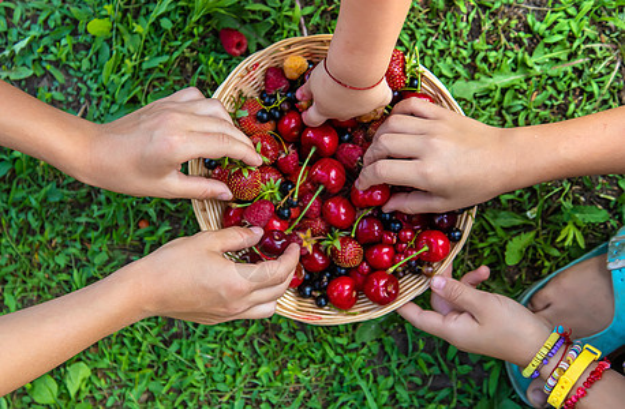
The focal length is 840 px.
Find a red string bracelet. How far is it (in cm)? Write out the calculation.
Location: (345, 85)
Edge pixels: (324, 68), (374, 87)
Apparent size = sqrt((374 - 324)^2 + (87 - 68)^2) = 53 px
Actual size: about 3.3 cm
Distance = focal length * actual size / apparent size = 840 * 3.3 / 53 = 52.3 cm
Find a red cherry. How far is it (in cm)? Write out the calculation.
Location: (320, 141)
Edge pixels: (302, 142), (337, 138)
Apparent size = sqrt((337 - 302)^2 + (142 - 138)^2) = 35 px
Actual size: about 2.5 cm
Distance = focal length * actual size / apparent size = 840 * 2.5 / 35 = 60.0 cm
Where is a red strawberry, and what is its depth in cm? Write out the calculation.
Location: (396, 71)
Edge pixels: (395, 90), (397, 49)
Apparent size = sqrt((397 - 395)^2 + (90 - 49)^2) = 41 px
Actual size: about 2.8 cm
Distance = focal length * actual size / apparent size = 840 * 2.8 / 41 = 57.4 cm
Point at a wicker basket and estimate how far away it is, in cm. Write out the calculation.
Location: (214, 209)
Edge pixels: (261, 51), (378, 315)
Apparent size = sqrt((378 - 261)^2 + (315 - 51)^2) = 289 px
Actual size: about 20.4 cm
Distance = focal length * actual size / apparent size = 840 * 20.4 / 289 = 59.3 cm
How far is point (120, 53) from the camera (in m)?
0.664
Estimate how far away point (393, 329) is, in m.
0.670
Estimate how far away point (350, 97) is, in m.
0.521
